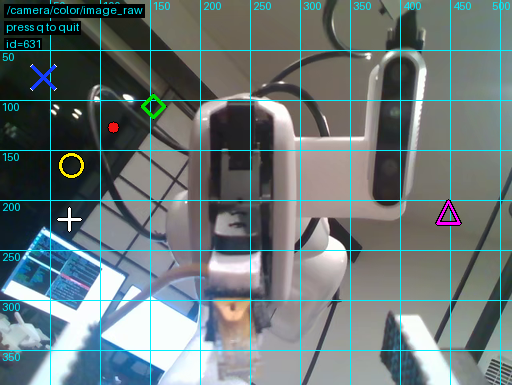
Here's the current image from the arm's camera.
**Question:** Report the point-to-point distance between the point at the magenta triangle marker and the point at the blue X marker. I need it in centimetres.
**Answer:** It comes to 300 cm.

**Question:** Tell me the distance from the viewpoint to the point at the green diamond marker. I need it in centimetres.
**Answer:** Maybe 373 cm.

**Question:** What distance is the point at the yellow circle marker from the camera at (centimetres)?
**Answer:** Looks like 335 cm.

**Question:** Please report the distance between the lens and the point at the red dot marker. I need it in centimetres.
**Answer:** Close to 348 cm.

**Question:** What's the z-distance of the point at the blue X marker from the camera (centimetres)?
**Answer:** The depth is 323 cm.

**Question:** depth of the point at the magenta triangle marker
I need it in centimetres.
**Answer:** That's 368 cm.

